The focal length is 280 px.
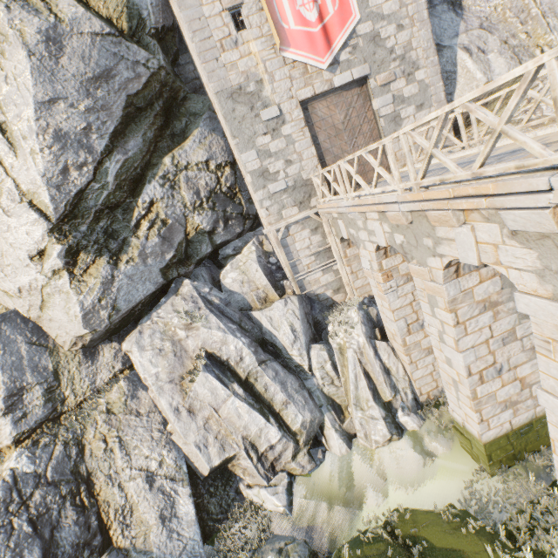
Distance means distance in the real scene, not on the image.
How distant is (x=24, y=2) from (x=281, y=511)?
64.4 feet

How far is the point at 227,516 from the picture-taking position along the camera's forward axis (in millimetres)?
9938

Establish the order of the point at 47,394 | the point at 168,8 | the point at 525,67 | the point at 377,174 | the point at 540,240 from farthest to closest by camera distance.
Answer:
1. the point at 168,8
2. the point at 47,394
3. the point at 377,174
4. the point at 540,240
5. the point at 525,67

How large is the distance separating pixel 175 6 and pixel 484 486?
18.3 metres

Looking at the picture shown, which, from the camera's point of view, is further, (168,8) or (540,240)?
(168,8)

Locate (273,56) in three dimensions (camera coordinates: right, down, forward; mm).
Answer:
(-213, -8359, 10469)

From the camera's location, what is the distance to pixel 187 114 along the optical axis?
12.3 meters

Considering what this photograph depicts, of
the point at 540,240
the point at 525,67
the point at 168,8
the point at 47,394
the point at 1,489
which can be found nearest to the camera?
the point at 525,67

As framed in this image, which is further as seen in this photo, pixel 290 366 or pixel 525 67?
pixel 290 366

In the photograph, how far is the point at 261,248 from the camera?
13492mm

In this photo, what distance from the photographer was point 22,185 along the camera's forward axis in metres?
9.80

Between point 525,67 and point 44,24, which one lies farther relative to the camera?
point 44,24

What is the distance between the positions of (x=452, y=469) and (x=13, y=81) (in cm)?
1906

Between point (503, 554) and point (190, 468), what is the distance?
31.3ft

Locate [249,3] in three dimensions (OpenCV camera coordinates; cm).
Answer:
(-105, -985, 999)

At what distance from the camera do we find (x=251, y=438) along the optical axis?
1027 centimetres

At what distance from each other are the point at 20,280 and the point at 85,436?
6.52 meters

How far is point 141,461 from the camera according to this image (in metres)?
10.2

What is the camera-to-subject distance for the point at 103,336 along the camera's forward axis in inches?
454

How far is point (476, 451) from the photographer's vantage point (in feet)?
26.2

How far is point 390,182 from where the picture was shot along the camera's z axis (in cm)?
607

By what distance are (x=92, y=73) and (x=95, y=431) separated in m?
13.3

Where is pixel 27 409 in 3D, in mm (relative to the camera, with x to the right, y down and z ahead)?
(-9368, 4854, 10391)
